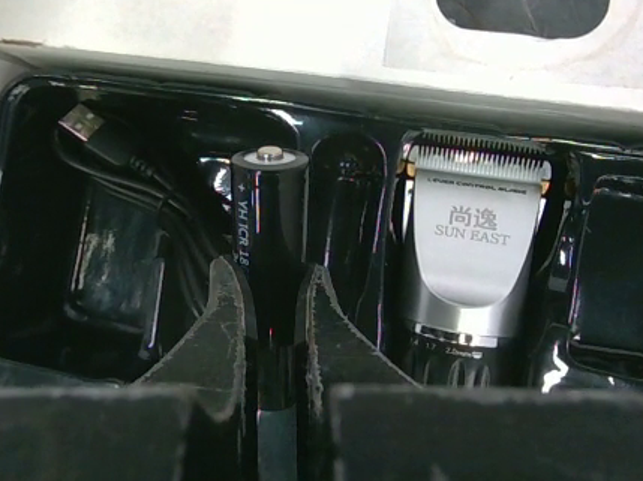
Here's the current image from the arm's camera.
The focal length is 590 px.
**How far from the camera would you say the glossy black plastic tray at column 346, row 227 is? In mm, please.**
183

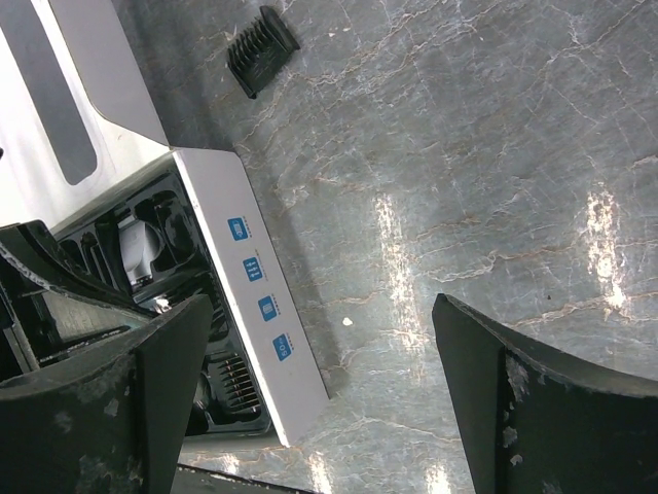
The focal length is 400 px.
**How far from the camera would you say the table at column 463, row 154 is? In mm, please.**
234

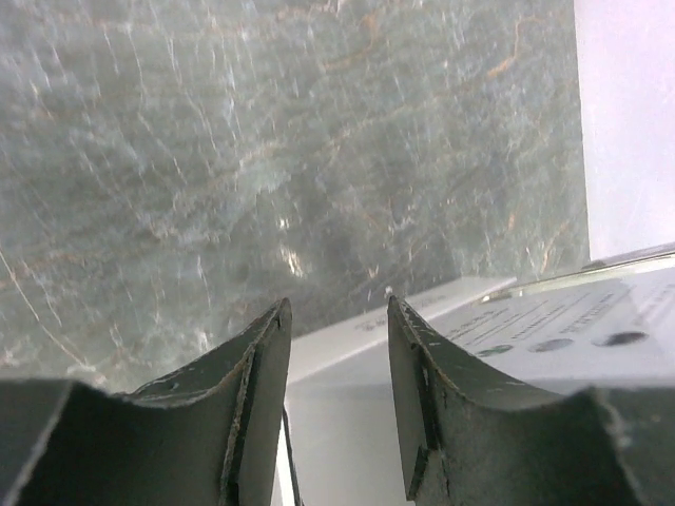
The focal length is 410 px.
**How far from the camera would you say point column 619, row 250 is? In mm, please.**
680

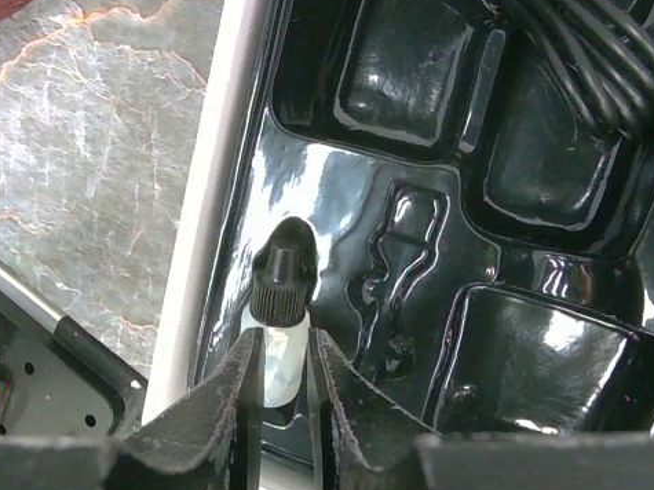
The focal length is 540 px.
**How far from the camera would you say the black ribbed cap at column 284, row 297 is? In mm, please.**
152

